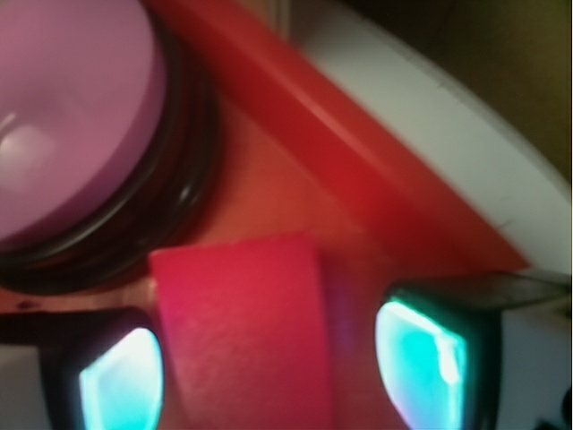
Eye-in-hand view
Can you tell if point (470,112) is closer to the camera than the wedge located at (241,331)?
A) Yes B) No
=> B)
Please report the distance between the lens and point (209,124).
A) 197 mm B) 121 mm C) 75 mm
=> C)
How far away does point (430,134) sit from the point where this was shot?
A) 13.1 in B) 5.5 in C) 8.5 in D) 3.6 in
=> D)
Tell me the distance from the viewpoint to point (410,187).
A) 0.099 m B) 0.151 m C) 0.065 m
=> C)
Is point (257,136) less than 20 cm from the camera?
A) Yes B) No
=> A)
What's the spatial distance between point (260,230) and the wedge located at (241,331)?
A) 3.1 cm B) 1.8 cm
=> A)
